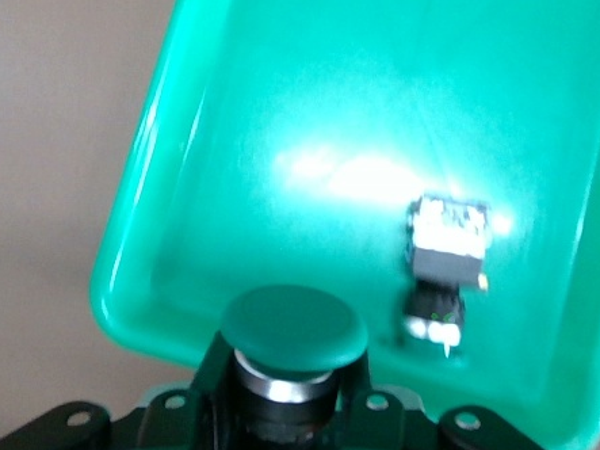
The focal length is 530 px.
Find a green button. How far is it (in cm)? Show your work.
Location: (294, 328)
Opposite edges: (224, 317), (366, 341)
Apparent span = √((366 - 224)² + (341 - 317)²) = 144 px
Physical span ≈ 3.9 cm
Depth = focal length × physical span / apparent span = 530 × 3.9 / 144 = 14.4 cm
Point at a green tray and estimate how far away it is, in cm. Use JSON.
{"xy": [406, 22], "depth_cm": 28.8}
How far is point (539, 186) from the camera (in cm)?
27.6
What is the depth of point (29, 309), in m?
0.280
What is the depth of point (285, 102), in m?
0.286
